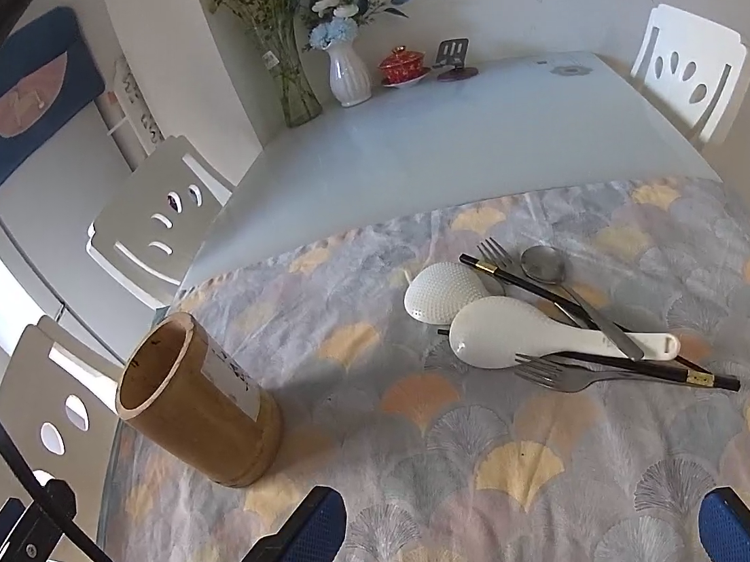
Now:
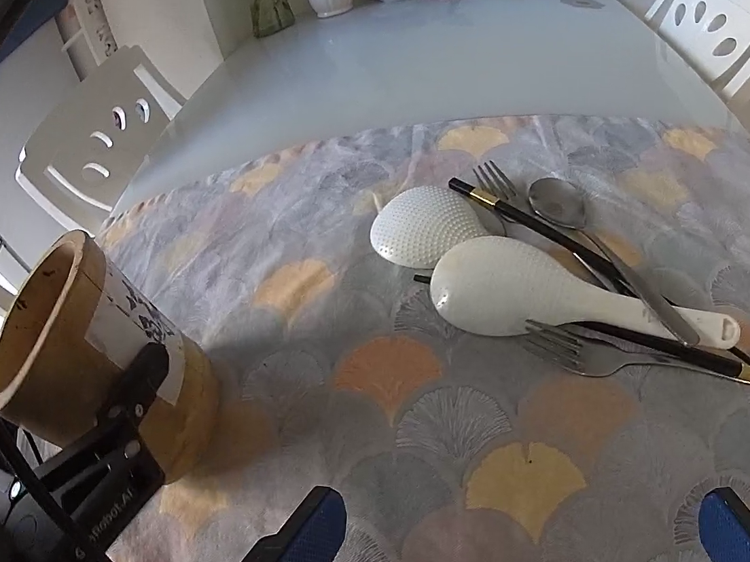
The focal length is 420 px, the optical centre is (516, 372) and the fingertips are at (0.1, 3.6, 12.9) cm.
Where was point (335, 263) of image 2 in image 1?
[379, 325]
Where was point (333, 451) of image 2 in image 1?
[381, 455]
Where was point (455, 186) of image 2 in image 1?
[464, 261]
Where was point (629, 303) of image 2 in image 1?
[592, 334]
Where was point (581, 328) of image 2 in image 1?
[558, 357]
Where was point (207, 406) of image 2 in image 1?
[275, 425]
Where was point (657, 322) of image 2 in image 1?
[614, 346]
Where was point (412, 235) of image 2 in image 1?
[433, 300]
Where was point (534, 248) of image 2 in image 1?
[523, 302]
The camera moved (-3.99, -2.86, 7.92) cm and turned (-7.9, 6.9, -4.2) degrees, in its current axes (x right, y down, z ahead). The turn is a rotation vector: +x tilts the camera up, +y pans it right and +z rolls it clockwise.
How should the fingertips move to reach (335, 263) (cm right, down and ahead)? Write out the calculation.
In image 1: (379, 325)
Lens distortion: too large to triangulate
Depth ~ 24.9 cm
Right of the camera ~ -11.8 cm
Down from the camera ~ -7.1 cm
Offset = (right, down, depth) - fingertips = (-11.8, -7.1, 24.9) - (0.1, 3.6, 12.9) = (-11.9, -10.7, 12.0) cm
Would the fingertips close on that exact spot? no
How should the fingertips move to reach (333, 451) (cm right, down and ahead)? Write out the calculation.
In image 1: (381, 455)
Lens distortion: large, but it mostly cancels out here
Corrected for the turn = (381, 455) rotated by (7.9, -6.9, 4.2) degrees = (322, 386)
Disparity in y = 386 - 451 = -65 px
Pixels from centre = 386 - 372 = 14 px
Depth = (focal length * move down - pixels from centre * move ahead) / disparity = (420 * (-2.86) - 14 * 7.92) / (-65) = (-1201.2 - 110.88) / (-65) = -1312.08 / (-65) = 20.2 cm
Right of the camera ~ -9.6 cm
Down from the camera ~ 4.1 cm
Offset = (right, down, depth) - fingertips = (-9.6, 4.1, 20.2) - (0.1, 3.6, 12.9) = (-9.7, 0.5, 7.3) cm
Would the fingertips close on that exact spot? no
